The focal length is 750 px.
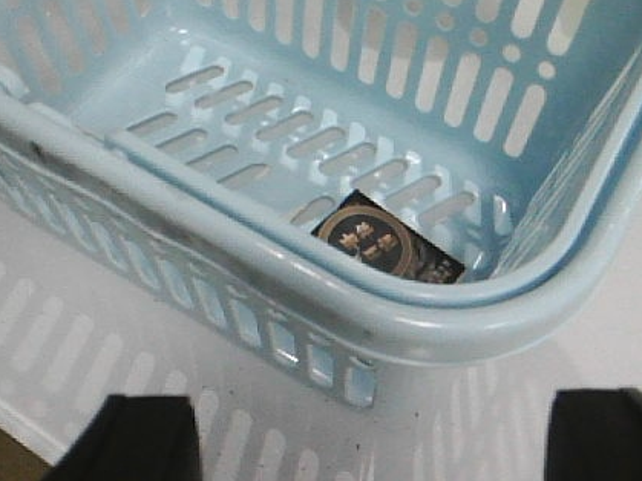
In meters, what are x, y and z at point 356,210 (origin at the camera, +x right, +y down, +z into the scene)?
(0.018, -0.015, 0.386)

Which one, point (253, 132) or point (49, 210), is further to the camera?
point (253, 132)

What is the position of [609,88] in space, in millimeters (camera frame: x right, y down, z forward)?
(125, -66, 324)

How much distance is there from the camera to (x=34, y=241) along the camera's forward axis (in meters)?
0.414

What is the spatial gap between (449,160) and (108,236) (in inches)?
7.75

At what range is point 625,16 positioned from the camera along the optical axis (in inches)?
12.21

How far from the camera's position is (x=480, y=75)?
386mm

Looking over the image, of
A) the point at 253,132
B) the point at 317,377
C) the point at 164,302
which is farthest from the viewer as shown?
the point at 253,132

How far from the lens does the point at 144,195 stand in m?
0.213

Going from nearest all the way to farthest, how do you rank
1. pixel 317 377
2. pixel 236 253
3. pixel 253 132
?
pixel 236 253
pixel 317 377
pixel 253 132

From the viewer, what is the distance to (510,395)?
0.379m

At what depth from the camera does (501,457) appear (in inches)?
14.32

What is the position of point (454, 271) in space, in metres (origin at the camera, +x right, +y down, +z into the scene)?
(0.067, 0.016, 0.376)

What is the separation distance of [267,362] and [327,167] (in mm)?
121

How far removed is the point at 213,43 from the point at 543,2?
0.209 meters

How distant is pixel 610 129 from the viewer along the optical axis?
23.3 centimetres

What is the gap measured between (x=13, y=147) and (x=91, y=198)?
3.0cm

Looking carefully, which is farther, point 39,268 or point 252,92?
point 252,92

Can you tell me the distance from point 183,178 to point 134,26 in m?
0.275

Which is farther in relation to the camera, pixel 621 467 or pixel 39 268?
pixel 39 268

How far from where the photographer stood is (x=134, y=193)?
0.701 ft

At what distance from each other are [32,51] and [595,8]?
276 millimetres

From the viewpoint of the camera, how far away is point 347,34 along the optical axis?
420 mm
